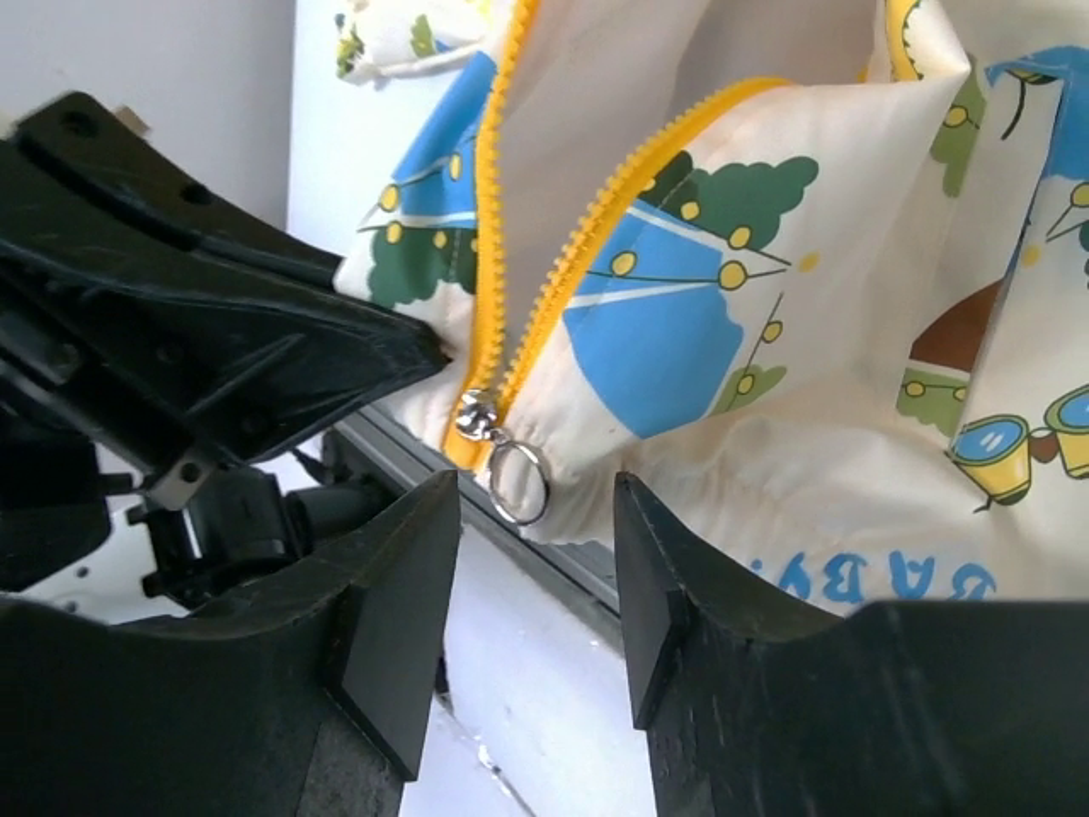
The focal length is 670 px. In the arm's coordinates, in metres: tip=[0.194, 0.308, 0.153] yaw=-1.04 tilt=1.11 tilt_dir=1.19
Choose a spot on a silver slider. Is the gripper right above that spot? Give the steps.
Silver slider: pixel (475, 411)
Going straight down, the gripper lands at: (554, 485)
Gap right in the image ≈ -0.020 m
Gap up in the image ≈ 0.016 m
Image right, in the arm's axes = (cos(yaw), sin(yaw)) = (cos(-1.04), sin(-1.04)) = (0.506, -0.862)
Image up, in the arm's axes = (-sin(yaw), cos(yaw)) = (0.862, 0.506)
Move = gap right * image right + gap up * image up = -0.020 * (0.506, -0.862) + 0.016 * (0.862, 0.506) = (0.004, 0.025) m
New position = tip + move = (0.194, 0.308) + (0.004, 0.025) = (0.198, 0.333) m
Distance to move = sqrt(0.004^2 + 0.025^2) = 0.025 m
Lined up (within 0.02 m)? 0.025 >= 0.02, so no
